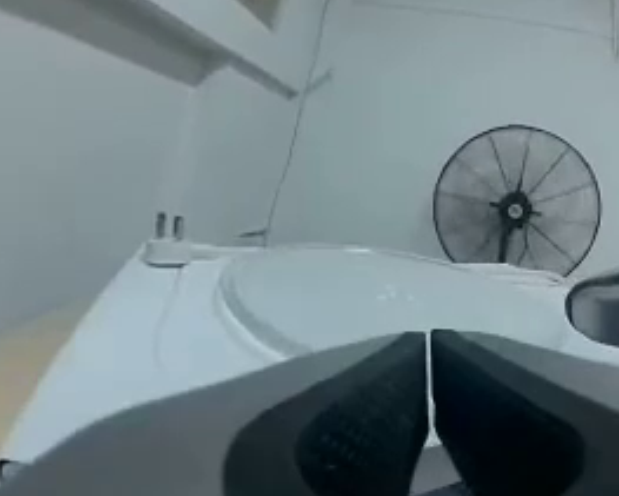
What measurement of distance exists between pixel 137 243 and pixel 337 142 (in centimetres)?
108.7

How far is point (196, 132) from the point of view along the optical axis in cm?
140.8

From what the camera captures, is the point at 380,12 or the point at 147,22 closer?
the point at 147,22

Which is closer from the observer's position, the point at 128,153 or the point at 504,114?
the point at 128,153

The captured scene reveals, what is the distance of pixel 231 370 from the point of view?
17.9cm

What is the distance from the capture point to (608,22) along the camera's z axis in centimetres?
121.8

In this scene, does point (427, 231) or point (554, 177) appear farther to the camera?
point (427, 231)

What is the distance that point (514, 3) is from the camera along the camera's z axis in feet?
4.616

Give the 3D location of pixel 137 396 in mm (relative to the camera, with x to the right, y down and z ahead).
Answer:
(-71, 62, 149)

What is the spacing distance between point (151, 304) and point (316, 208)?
174.8 centimetres

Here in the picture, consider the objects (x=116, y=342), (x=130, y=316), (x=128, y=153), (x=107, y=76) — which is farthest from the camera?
(x=128, y=153)

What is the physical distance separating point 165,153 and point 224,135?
27.5 centimetres

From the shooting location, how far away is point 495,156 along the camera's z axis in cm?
142.3

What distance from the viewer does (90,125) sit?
102.8 centimetres

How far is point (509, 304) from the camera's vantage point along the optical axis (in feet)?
0.949

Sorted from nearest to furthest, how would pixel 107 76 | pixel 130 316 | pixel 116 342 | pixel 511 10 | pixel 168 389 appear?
pixel 168 389 < pixel 116 342 < pixel 130 316 < pixel 107 76 < pixel 511 10

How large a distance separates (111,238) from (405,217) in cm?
130.7

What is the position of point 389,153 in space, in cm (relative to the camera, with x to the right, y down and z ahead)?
(40.7, -48.6, 178.7)

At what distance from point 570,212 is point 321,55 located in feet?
5.203

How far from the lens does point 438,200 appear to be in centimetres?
154.0

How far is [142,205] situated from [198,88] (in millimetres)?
506

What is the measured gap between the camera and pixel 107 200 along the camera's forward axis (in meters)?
1.179

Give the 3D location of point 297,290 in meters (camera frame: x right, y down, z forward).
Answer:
(-0.009, 0.031, 0.276)
